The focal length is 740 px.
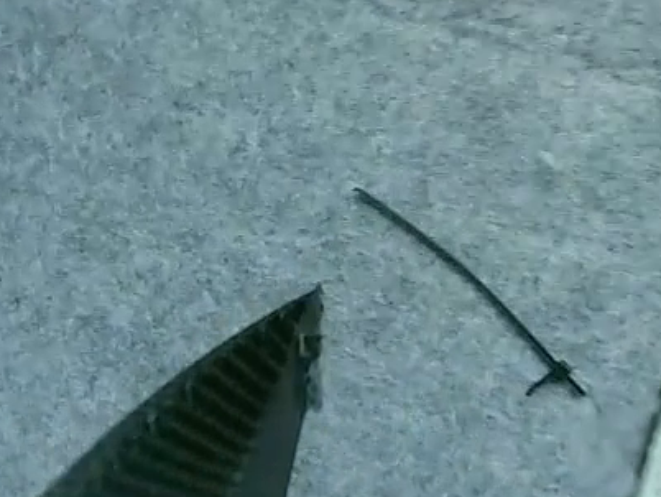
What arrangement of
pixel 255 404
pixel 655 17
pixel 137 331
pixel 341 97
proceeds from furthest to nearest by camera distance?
pixel 137 331
pixel 341 97
pixel 655 17
pixel 255 404

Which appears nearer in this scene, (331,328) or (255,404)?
(255,404)

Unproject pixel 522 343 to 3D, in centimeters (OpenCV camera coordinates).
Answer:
(5.3, 2.6, 20.7)

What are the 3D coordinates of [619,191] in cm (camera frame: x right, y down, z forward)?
(7.7, -1.5, 19.7)

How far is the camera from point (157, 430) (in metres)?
0.100

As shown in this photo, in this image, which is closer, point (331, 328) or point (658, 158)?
point (658, 158)

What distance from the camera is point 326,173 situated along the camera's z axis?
0.224 meters

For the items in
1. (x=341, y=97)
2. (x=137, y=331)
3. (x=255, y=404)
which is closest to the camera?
(x=255, y=404)

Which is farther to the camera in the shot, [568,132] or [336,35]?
[336,35]

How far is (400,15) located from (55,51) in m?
0.123

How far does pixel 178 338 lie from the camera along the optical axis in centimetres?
24.2

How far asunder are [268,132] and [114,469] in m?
0.152

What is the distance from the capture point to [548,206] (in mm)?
203

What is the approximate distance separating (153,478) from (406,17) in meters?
0.161

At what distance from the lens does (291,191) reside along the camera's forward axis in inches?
8.99

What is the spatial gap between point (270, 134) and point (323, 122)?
0.018 metres

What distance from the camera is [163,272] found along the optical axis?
9.59 inches

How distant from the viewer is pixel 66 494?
0.088 m

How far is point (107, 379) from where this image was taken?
252 mm

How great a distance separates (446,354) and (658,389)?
5.6 cm

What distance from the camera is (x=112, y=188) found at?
249 millimetres

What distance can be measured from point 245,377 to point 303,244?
0.384ft

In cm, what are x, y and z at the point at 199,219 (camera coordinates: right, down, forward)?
(-4.2, -0.9, 23.9)
